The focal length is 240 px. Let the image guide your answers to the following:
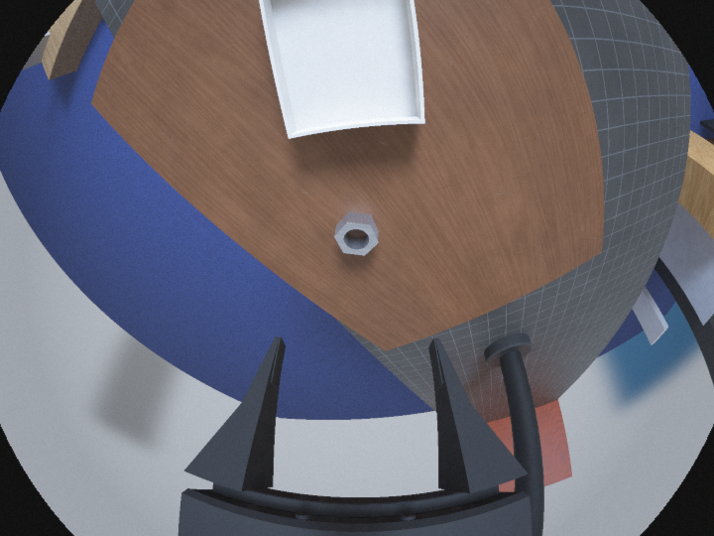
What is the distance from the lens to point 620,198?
0.149 metres

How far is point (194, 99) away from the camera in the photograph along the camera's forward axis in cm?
12.7

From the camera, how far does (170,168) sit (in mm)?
167

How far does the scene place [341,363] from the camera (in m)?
2.196

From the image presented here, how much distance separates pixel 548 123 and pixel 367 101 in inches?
5.73

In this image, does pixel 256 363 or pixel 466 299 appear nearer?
pixel 466 299

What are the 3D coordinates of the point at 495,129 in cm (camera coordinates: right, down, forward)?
(10.3, -10.3, 13.9)

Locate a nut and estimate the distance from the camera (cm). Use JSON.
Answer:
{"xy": [356, 242], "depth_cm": 21.2}

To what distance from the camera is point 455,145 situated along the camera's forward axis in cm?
15.3

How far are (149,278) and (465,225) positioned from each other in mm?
2273

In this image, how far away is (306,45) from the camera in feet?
0.349

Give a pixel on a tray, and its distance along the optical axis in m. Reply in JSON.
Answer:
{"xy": [344, 63], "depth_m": 0.116}

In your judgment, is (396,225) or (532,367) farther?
(532,367)

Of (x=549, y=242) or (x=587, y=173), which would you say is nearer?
(x=587, y=173)

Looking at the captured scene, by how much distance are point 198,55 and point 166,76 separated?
0.038 meters

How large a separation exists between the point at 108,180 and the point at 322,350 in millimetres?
2148

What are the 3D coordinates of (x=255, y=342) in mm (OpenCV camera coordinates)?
(-941, 693, 2037)

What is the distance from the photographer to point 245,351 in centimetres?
221.3

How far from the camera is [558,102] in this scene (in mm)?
110
